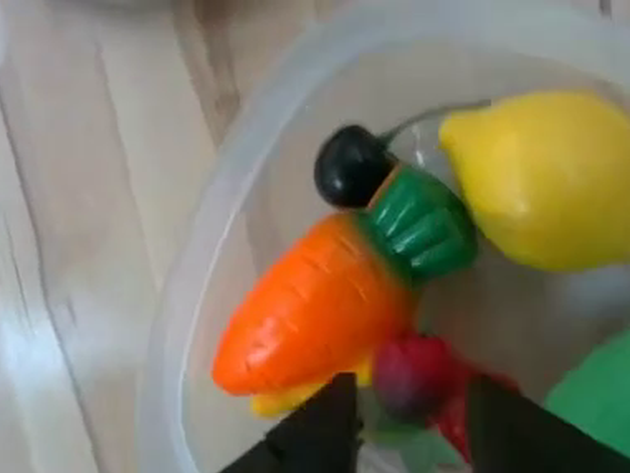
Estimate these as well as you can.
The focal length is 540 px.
1. In a Ken Burns effect going from the orange carrot at x=310, y=315 to the yellow lemon at x=556, y=174, does the view drift right or left?
A. left B. right
B
2. If you crop this photo a little at a time from the top edge, which of the orange carrot at x=310, y=315 or the yellow lemon at x=556, y=174 gets cut off first?
A. the yellow lemon B. the orange carrot
A
3. If things can only be pushed rightward in the camera's view, which of the yellow lemon at x=556, y=174 or the orange carrot at x=310, y=315 should be pushed to widen the gap between them?
A. the yellow lemon B. the orange carrot
A
